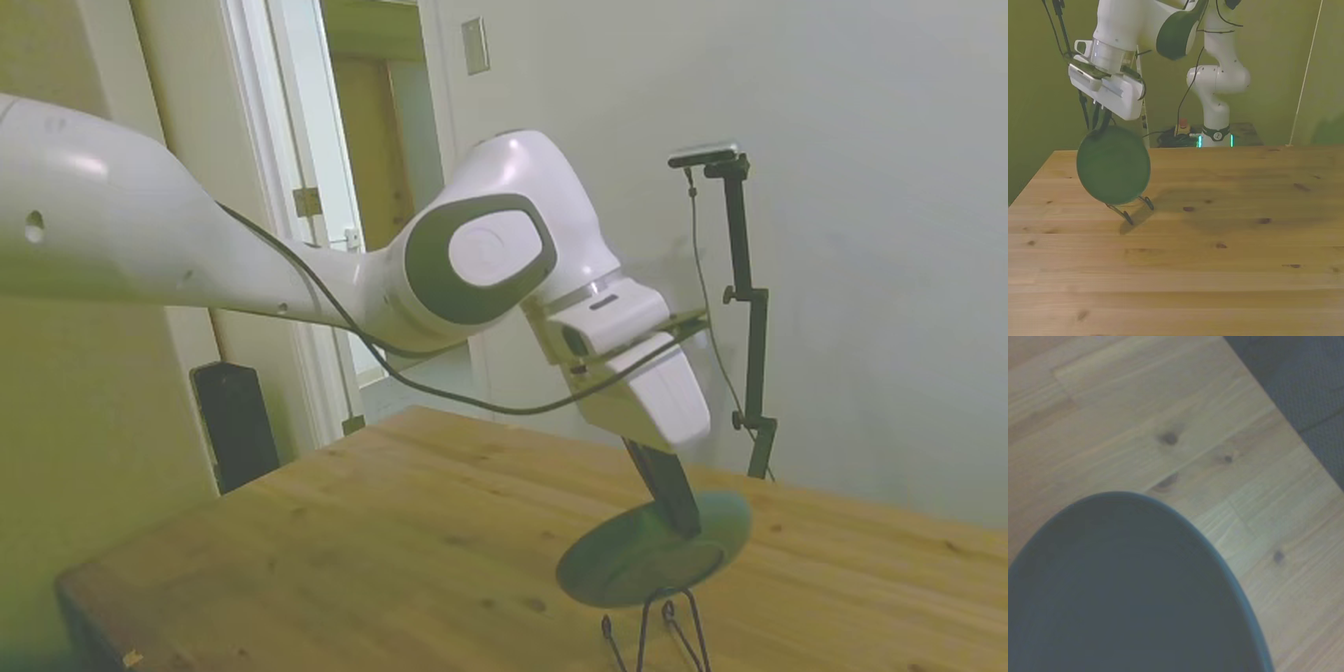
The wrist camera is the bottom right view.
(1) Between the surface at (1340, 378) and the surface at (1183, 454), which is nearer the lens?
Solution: The surface at (1183, 454)
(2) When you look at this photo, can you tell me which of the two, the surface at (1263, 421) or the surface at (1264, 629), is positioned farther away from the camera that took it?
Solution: The surface at (1263, 421)
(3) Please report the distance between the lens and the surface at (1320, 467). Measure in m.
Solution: ~0.43 meters
